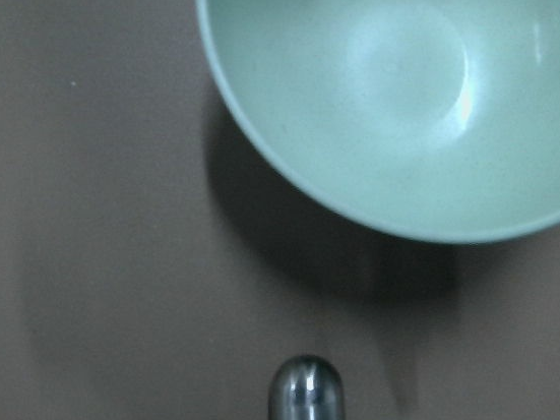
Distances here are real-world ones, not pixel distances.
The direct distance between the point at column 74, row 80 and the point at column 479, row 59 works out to 15.0 centimeters.
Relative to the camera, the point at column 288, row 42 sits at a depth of 16.7 centimeters.
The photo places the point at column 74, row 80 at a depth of 17.5 centimeters.
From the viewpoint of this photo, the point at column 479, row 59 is 17.5 centimeters away.
